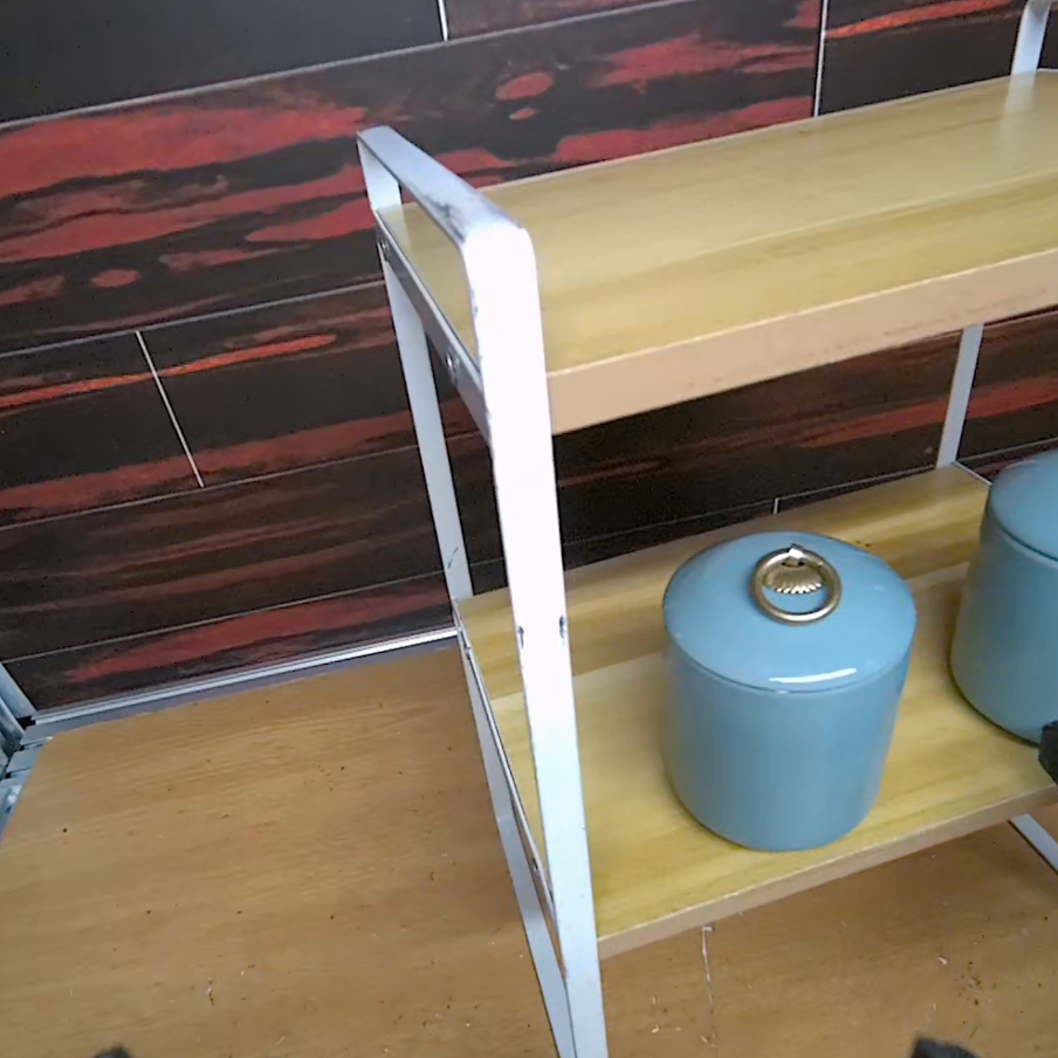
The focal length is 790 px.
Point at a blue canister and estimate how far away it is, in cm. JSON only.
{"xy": [785, 613], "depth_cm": 22.4}
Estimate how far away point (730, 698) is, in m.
0.230
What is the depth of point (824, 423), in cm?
62.8
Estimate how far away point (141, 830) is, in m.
0.545
